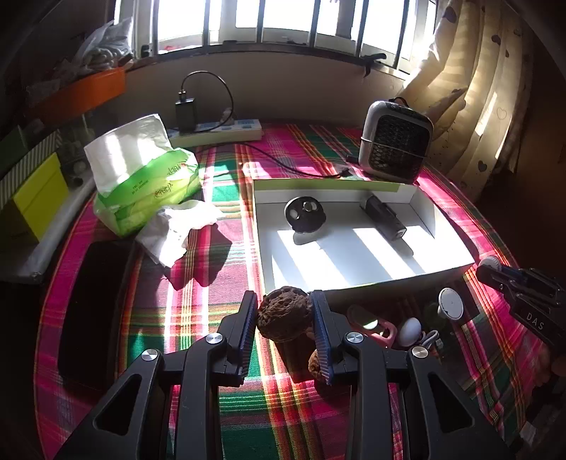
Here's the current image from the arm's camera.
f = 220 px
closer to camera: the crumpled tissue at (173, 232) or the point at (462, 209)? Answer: Going with the crumpled tissue at (173, 232).
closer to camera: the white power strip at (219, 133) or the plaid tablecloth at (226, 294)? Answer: Going with the plaid tablecloth.
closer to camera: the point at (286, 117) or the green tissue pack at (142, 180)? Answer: Going with the green tissue pack at (142, 180).
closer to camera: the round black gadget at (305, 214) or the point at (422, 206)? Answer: Going with the round black gadget at (305, 214).
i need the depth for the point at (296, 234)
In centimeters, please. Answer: It's about 23.1 centimeters away.
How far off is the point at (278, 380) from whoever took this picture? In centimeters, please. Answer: Close to 13.5 centimeters.
